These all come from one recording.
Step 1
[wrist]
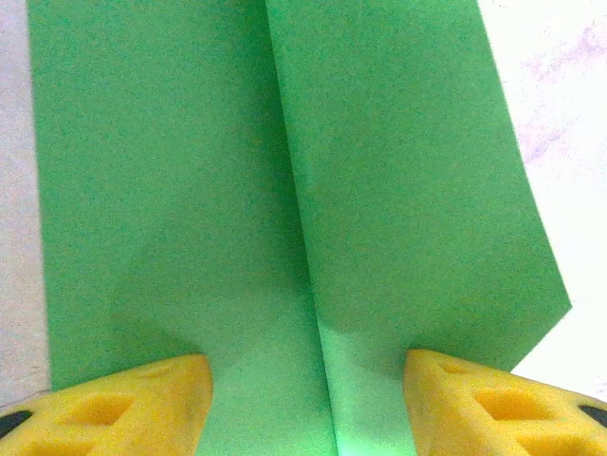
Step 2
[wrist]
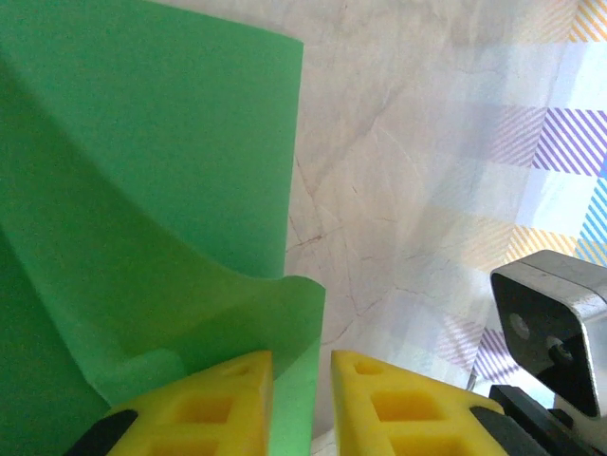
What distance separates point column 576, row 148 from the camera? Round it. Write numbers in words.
fifty-one centimetres

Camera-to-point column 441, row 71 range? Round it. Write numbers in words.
seventeen centimetres

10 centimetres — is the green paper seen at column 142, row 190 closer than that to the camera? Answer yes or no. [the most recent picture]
yes

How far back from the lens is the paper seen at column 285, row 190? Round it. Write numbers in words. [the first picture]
nine centimetres

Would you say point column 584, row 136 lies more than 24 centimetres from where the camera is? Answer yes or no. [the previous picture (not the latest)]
no

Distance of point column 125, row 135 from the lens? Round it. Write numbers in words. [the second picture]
six centimetres

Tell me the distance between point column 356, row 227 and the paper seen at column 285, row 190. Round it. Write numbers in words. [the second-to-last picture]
two centimetres

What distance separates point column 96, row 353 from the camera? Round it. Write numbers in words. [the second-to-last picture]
seven centimetres

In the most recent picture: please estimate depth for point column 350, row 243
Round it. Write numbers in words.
fourteen centimetres

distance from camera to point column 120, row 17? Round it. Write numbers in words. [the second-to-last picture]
six centimetres

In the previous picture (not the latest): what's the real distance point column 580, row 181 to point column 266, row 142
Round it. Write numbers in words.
eighteen centimetres

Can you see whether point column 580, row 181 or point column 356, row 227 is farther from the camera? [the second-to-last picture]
point column 580, row 181

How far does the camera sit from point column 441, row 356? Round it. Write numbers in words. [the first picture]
eight centimetres

